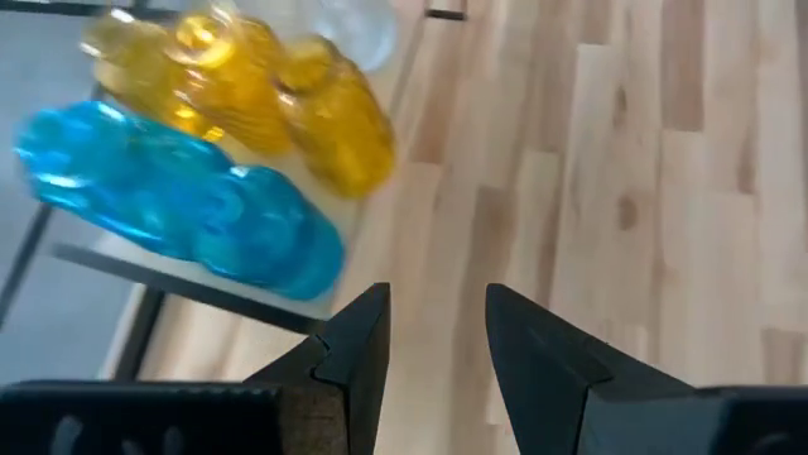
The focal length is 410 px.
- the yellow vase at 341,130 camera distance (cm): 24.3
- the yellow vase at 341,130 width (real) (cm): 5.5
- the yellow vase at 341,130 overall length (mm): 106
